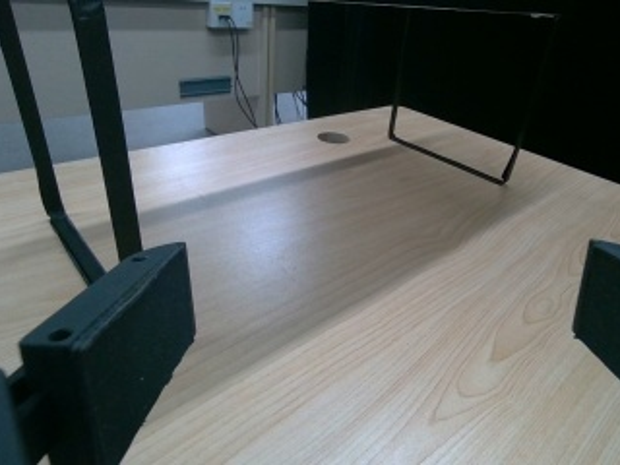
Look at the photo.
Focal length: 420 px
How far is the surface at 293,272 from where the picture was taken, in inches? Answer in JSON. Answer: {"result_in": 13.4}
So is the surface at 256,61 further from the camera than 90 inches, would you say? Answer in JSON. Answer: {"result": false}
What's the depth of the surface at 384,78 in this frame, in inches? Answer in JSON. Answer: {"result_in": 59.8}
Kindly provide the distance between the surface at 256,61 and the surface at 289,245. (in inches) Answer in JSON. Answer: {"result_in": 63.0}
